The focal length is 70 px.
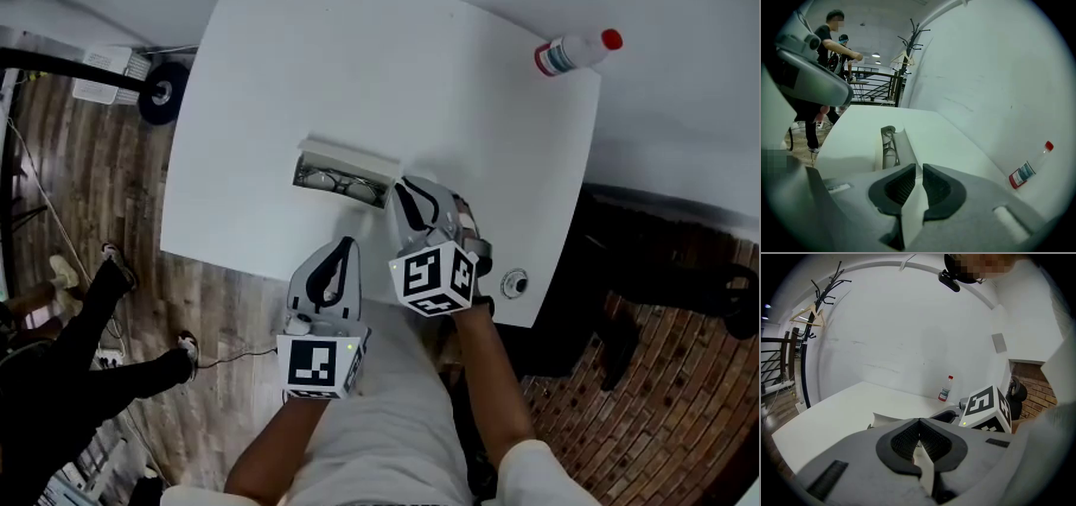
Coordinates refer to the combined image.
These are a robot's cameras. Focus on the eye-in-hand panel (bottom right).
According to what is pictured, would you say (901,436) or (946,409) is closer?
(901,436)

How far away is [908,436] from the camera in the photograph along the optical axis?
2.87 inches

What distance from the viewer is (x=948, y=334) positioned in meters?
0.557

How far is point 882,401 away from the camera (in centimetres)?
37.4

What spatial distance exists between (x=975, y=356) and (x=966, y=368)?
0.181 meters

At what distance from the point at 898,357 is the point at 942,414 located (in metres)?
0.491

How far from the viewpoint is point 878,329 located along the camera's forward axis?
481mm

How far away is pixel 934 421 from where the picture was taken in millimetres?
92

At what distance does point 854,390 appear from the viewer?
363mm

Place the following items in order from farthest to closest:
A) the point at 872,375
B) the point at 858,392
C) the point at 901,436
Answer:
1. the point at 872,375
2. the point at 858,392
3. the point at 901,436

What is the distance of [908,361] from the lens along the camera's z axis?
0.560 metres

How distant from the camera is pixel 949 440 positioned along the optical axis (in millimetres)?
50

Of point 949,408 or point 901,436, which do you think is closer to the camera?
point 901,436

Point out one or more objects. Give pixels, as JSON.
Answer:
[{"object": "case lid", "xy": [883, 419]}]

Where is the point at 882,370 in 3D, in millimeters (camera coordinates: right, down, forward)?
(-286, -67, 545)

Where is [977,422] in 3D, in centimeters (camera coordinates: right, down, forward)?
(7.9, 5.9, 7.6)

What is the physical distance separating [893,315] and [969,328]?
0.719m

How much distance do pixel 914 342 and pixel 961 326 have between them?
491mm
